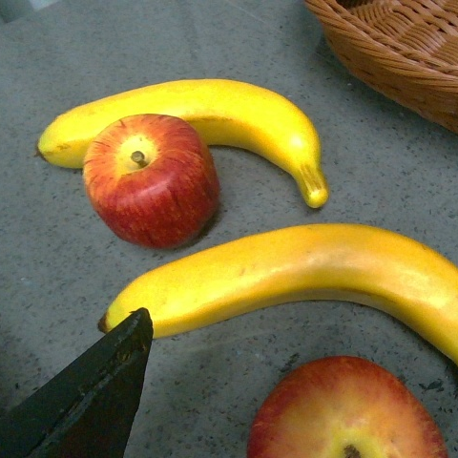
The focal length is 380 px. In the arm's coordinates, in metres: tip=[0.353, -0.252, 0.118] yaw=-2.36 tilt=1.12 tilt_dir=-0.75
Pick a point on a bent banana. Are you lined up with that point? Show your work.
Bent banana: pixel (233, 114)
Where the gripper would land, going straight down: (302, 363)
Error right in the image ≈ -0.036 m
Error up in the image ≈ 0.153 m
Image right, in the arm's axes = (cos(yaw), sin(yaw)) = (cos(-2.36), sin(-2.36)) = (-0.710, -0.704)
Image up, in the arm's axes = (-sin(yaw), cos(yaw)) = (0.704, -0.710)
Move = error right × image right + error up × image up = -0.036 × (-0.710, -0.704) + 0.153 × (0.704, -0.710) = (0.133, -0.083) m
New position = tip + move = (0.353, -0.252) + (0.133, -0.083) = (0.486, -0.335) m
Length of the move = √(0.133² + (-0.083)²) = 0.157 m
Lined up (within 0.02 m)? 0.157 ≥ 0.02, so no
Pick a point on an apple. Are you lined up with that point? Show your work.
Apple: pixel (339, 405)
Where the gripper would land, going straight down: (302, 363)
Error right in the image ≈ 0.011 m
Error up in the image ≈ -0.016 m
Image right, in the arm's axes = (cos(yaw), sin(yaw)) = (cos(-2.36), sin(-2.36)) = (-0.710, -0.704)
Image up, in the arm's axes = (-sin(yaw), cos(yaw)) = (0.704, -0.710)
Move = error right × image right + error up × image up = 0.011 × (-0.710, -0.704) + (-0.016) × (0.704, -0.710) = (-0.019, 0.004) m
New position = tip + move = (0.353, -0.252) + (-0.019, 0.004) = (0.334, -0.248) m
Length of the move = √((-0.019)² + 0.004²) = 0.019 m
Lined up (within 0.02 m)? 0.019 < 0.02, so yes
